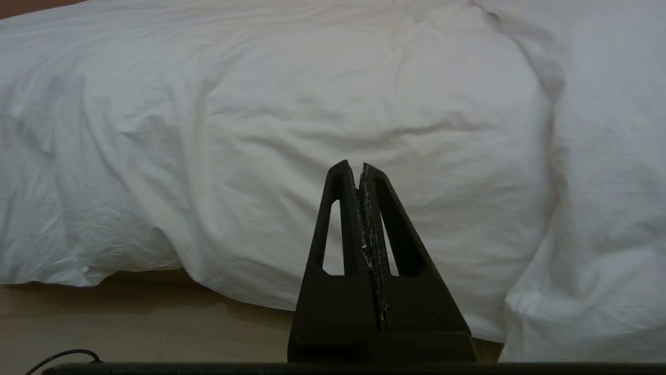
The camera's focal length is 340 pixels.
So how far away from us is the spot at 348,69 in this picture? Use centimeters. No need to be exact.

49 cm

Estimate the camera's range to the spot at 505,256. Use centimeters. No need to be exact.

47 cm

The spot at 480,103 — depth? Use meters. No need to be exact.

0.44 m

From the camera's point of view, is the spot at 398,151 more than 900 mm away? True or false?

false

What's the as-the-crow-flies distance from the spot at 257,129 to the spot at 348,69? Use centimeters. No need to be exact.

16 cm

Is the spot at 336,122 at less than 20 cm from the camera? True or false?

false

